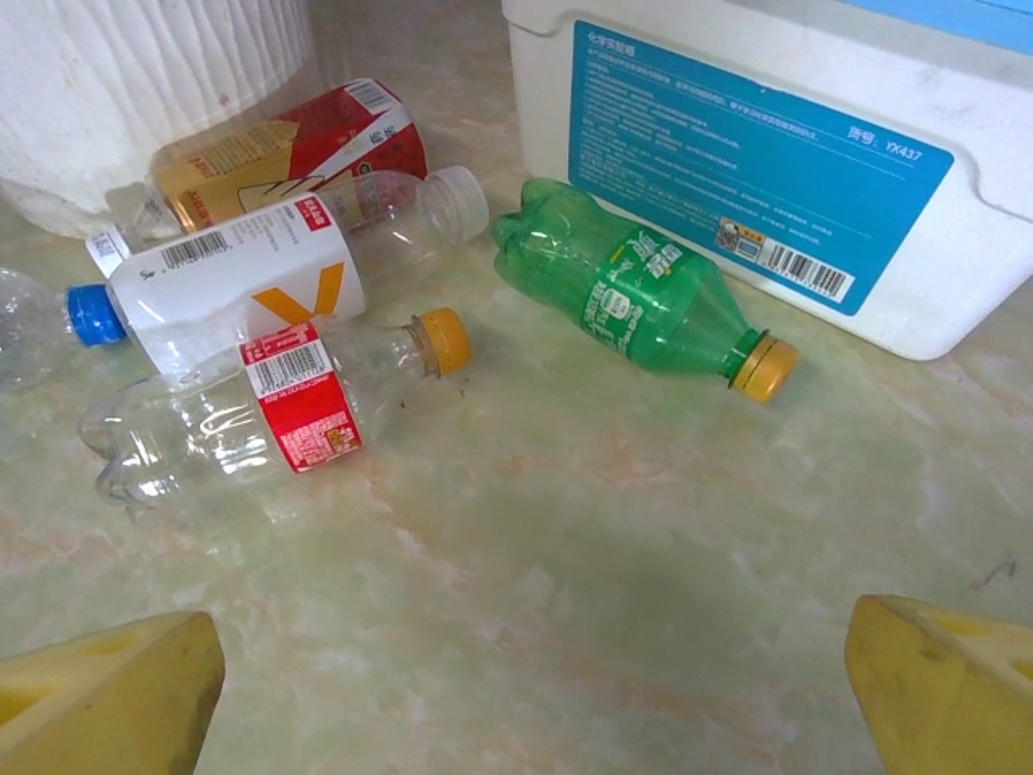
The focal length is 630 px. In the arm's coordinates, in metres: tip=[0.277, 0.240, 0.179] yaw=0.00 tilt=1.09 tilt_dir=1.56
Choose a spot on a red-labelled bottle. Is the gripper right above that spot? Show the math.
Red-labelled bottle: pixel (299, 402)
Where the gripper would land: (529, 770)
Offset right in the image: about -0.090 m
Offset up in the image: about 0.123 m
Image right, in the arm's axes = (cos(yaw), sin(yaw)) = (cos(0.00), sin(0.00)) = (1.000, 0.000)
Image up, in the arm's axes = (-sin(yaw), cos(yaw)) = (0.000, 1.000)
Move = offset right * image right + offset up * image up = -0.090 * (1.000, 0.000) + 0.123 * (0.000, 1.000) = (-0.090, 0.123) m
Goal = tip + move = (0.277, 0.240) + (-0.090, 0.123) = (0.187, 0.363) m
Length of the move = sqrt((-0.090)^2 + 0.123^2) = 0.152 m
Lined up (within 0.02 m)? 0.152 >= 0.02, so no
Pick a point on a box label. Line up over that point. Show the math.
Box label: pixel (761, 178)
Where the gripper would land: (529, 770)
Offset right in the image: about 0.116 m
Offset up in the image: about 0.236 m
Image right, in the arm's axes = (cos(yaw), sin(yaw)) = (cos(0.00), sin(0.00)) = (1.000, 0.000)
Image up, in the arm's axes = (-sin(yaw), cos(yaw)) = (0.000, 1.000)
Move = offset right * image right + offset up * image up = 0.116 * (1.000, 0.000) + 0.236 * (0.000, 1.000) = (0.116, 0.236) m
Goal = tip + move = (0.277, 0.240) + (0.116, 0.236) = (0.393, 0.476) m
Length of the move = sqrt(0.116^2 + 0.236^2) = 0.263 m
Lined up before moving (within 0.02 m)? 0.263 >= 0.02, so no
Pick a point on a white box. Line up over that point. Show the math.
White box: pixel (985, 275)
Where the gripper would land: (529, 770)
Offset right in the image: about 0.200 m
Offset up in the image: about 0.173 m
Image right, in the arm's axes = (cos(yaw), sin(yaw)) = (cos(0.00), sin(0.00)) = (1.000, 0.000)
Image up, in the arm's axes = (-sin(yaw), cos(yaw)) = (0.000, 1.000)
Move = offset right * image right + offset up * image up = 0.200 * (1.000, 0.000) + 0.173 * (0.000, 1.000) = (0.200, 0.173) m
Goal = tip + move = (0.277, 0.240) + (0.200, 0.173) = (0.477, 0.413) m
Length of the move = sqrt(0.200^2 + 0.173^2) = 0.264 m
Lined up before moving (within 0.02 m)? 0.264 >= 0.02, so no
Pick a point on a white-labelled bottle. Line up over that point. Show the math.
White-labelled bottle: pixel (242, 283)
Where the gripper would land: (529, 770)
Offset right in the image: about -0.126 m
Offset up in the image: about 0.183 m
Image right, in the arm's axes = (cos(yaw), sin(yaw)) = (cos(0.00), sin(0.00)) = (1.000, 0.000)
Image up, in the arm's axes = (-sin(yaw), cos(yaw)) = (0.000, 1.000)
Move = offset right * image right + offset up * image up = -0.126 * (1.000, 0.000) + 0.183 * (0.000, 1.000) = (-0.126, 0.183) m
Goal = tip + move = (0.277, 0.240) + (-0.126, 0.183) = (0.151, 0.423) m
Length of the move = sqrt((-0.126)^2 + 0.183^2) = 0.222 m
Lined up before moving (within 0.02 m)? 0.222 >= 0.02, so no
